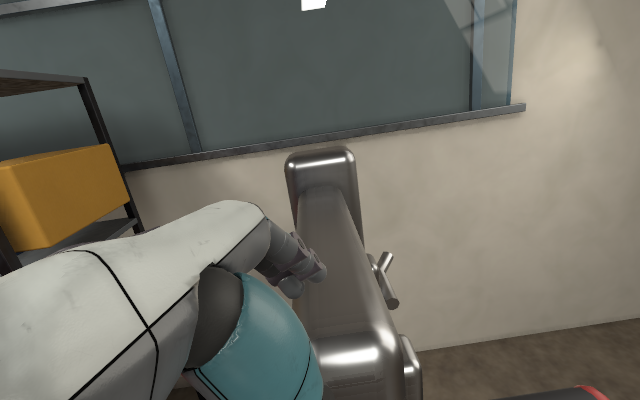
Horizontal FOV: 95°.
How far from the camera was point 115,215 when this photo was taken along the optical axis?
1.898 metres

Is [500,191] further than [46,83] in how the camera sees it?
Yes

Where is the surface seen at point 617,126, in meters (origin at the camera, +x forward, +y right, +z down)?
(1.875, 1.897, -0.469)

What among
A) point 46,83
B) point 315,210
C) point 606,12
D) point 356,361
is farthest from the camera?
point 606,12

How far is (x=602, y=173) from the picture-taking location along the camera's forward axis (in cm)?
197.6

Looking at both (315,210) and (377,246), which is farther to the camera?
(377,246)

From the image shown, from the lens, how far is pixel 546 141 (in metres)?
1.884

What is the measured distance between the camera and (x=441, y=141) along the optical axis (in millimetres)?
1849

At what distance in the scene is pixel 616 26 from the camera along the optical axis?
1684 mm

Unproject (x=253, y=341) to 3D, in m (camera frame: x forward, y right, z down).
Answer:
(0.089, -0.020, 0.043)

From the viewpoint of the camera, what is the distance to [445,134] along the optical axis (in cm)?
183.6

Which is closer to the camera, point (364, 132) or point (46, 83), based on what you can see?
point (46, 83)

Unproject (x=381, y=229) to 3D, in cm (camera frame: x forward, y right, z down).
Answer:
(202.7, 42.4, 20.3)

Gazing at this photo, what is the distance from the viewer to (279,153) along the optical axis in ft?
5.977

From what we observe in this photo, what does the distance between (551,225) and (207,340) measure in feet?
8.572

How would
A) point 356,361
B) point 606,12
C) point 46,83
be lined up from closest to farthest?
point 356,361 → point 46,83 → point 606,12

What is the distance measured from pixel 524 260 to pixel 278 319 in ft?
8.542

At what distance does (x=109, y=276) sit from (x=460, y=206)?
217.8 centimetres

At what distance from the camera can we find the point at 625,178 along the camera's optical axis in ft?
6.549

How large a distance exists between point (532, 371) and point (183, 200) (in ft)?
8.882

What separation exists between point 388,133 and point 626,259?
2107 millimetres

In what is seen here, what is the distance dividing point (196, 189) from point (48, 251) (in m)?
0.764

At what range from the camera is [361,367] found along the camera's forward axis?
0.226m
